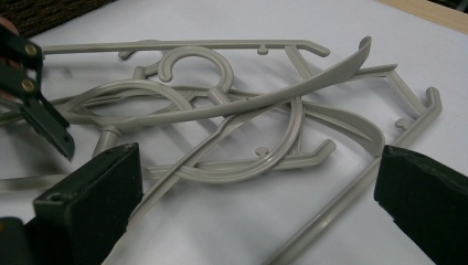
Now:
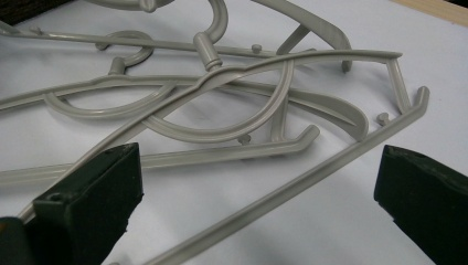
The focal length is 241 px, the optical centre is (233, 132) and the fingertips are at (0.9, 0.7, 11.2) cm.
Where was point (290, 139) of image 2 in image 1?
[307, 153]
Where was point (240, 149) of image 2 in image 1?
[258, 162]
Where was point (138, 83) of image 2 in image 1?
[159, 92]
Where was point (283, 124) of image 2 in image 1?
[300, 137]
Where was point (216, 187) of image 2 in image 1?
[236, 199]
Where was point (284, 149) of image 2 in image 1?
[300, 163]
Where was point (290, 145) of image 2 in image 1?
[307, 159]
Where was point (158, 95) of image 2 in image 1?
[178, 105]
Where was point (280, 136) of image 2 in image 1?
[297, 149]
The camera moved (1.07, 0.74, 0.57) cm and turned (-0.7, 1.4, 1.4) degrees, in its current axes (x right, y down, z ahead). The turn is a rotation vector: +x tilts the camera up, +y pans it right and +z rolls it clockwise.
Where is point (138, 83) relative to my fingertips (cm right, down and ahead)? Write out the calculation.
Same point in image 1: (159, 92)
Lens distortion: small
Without the rotation = (159, 92) rotated by (0.7, -1.4, -1.4) degrees = (151, 91)
Disparity in x = 151 − 138 = 13 px
Pixels from centre = 151 − 233 = -82 px
Depth = (focal length × move right − pixels from centre × move ahead) ÷ disparity = (241 × 1.07 − (-82) × 0.57) ÷ 13 = (257.87 − (-46.74)) ÷ 13 = 304.61 ÷ 13 = 23.4 cm
Right of the camera = (x − centre x) × depth ÷ focal length = (138 − 233) × 23.4 ÷ 241 = -9.2 cm
Down from the camera = (y − centre y) × depth ÷ focal length = (83 − 132) × 23.4 ÷ 241 = -4.8 cm
From the fingertips = (right, down, depth) − fingertips = (-9.2, -4.8, 23.4) − (0.9, 0.7, 11.2) = (-10.1, -5.5, 12.2) cm
Between the fingers? no
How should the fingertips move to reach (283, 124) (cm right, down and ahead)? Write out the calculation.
Same point in image 1: (300, 137)
Lens distortion: small
Without the rotation = (300, 137) rotated by (0.7, -1.4, -1.4) degrees = (294, 132)
Disparity in x = 294 − 283 = 11 px
Pixels from centre = 294 − 233 = 61 px
Depth = (focal length × move right − pixels from centre × move ahead) ÷ disparity = (241 × 1.07 − 61 × 0.57) ÷ 11 = (257.87 − 34.77) ÷ 11 = 223.1 ÷ 11 = 20.3 cm
Right of the camera = (x − centre x) × depth ÷ focal length = (283 − 233) × 20.3 ÷ 241 = 4.2 cm
Down from the camera = (y − centre y) × depth ÷ focal length = (124 − 132) × 20.3 ÷ 241 = -0.7 cm
From the fingertips = (right, down, depth) − fingertips = (4.2, -0.7, 20.3) − (0.9, 0.7, 11.2) = (3.3, -1.4, 9.1) cm
Between the fingers? no
